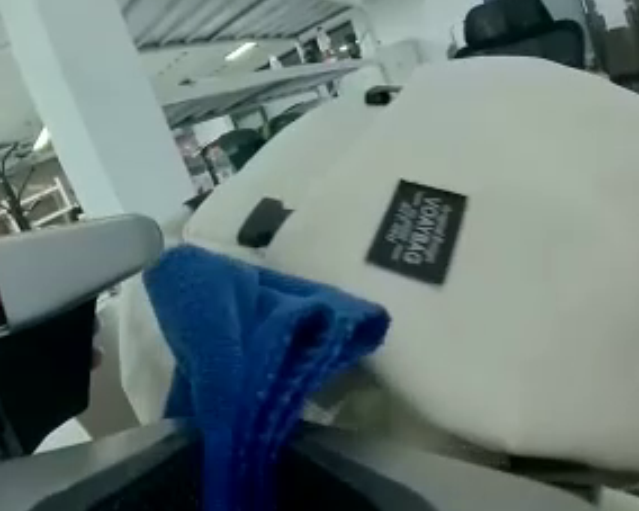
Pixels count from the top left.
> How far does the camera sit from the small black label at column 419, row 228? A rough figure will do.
5 inches
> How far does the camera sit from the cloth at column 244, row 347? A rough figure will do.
4 inches
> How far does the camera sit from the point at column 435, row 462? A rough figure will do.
3 inches
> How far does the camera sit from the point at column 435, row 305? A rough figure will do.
5 inches
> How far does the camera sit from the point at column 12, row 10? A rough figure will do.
20 inches
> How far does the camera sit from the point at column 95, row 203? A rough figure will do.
28 inches
